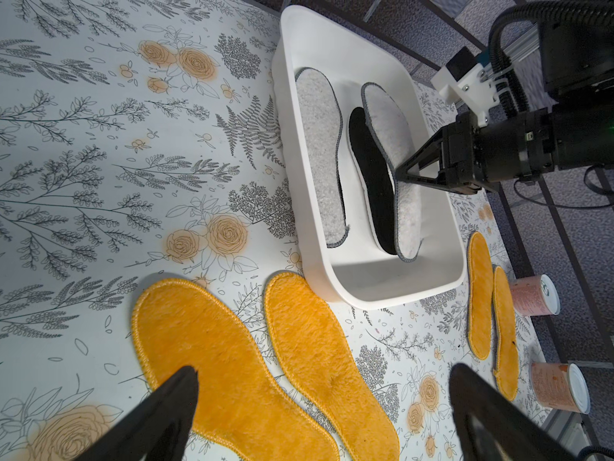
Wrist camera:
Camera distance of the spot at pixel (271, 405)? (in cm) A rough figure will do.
It's 24 cm away.
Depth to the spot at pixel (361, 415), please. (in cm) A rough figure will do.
Approximately 28 cm.
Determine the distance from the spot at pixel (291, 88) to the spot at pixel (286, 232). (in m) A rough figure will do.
I'd say 0.15 m.
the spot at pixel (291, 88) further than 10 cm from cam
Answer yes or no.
Yes
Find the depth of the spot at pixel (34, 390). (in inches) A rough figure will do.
Estimated at 7 in.
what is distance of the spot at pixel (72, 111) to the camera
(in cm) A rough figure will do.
The spot at pixel (72, 111) sits about 23 cm away.
